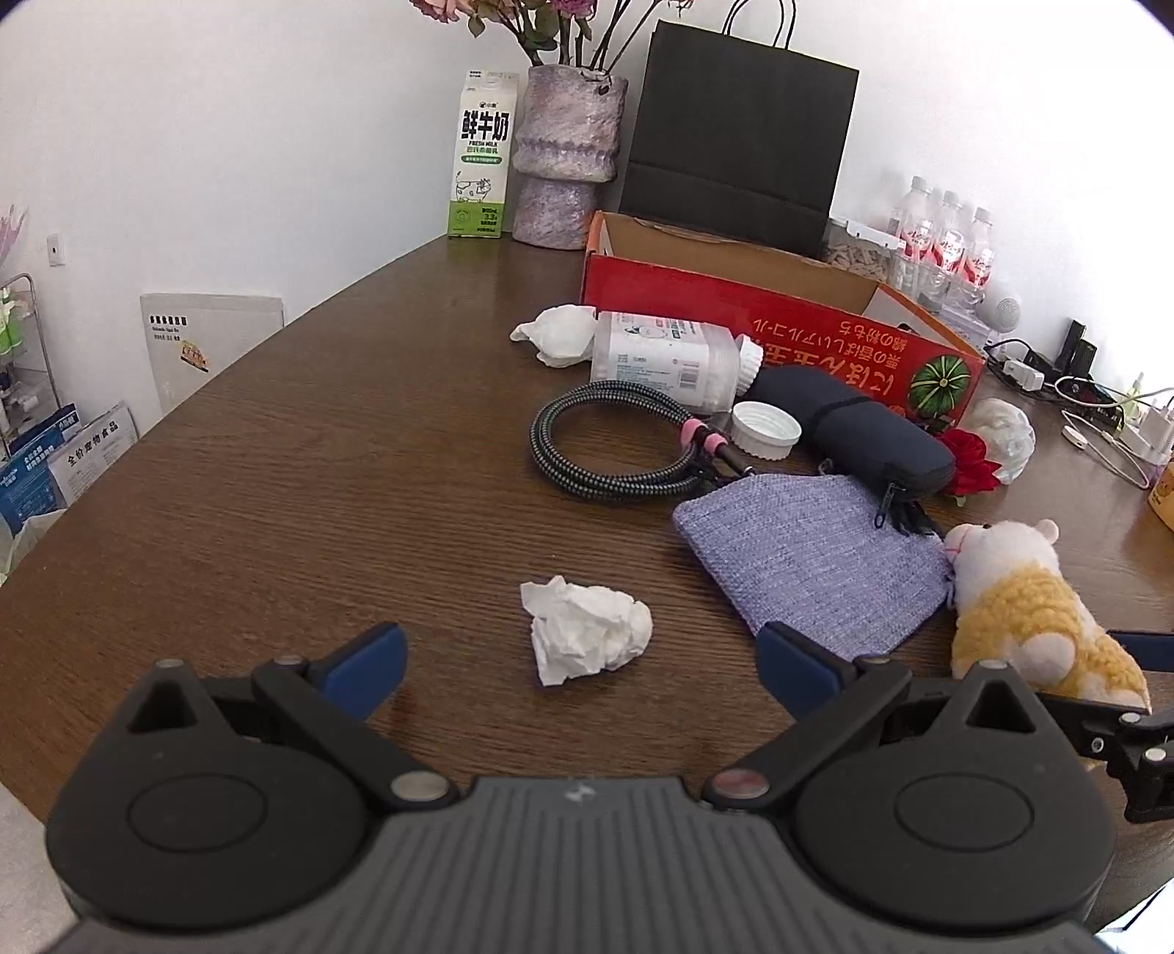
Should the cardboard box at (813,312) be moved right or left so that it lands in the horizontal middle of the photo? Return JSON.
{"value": "left"}
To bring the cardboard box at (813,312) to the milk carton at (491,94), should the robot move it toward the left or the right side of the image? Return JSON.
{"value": "left"}
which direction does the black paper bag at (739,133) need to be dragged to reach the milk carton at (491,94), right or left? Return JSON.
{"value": "left"}
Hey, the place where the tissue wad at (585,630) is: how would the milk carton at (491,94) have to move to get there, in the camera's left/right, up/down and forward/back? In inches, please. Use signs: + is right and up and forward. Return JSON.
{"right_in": 4.5, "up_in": -21.5, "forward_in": -15.3}
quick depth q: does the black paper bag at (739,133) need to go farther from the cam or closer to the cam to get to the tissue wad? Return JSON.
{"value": "closer"}
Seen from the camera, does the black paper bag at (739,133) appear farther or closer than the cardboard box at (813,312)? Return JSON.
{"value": "farther"}
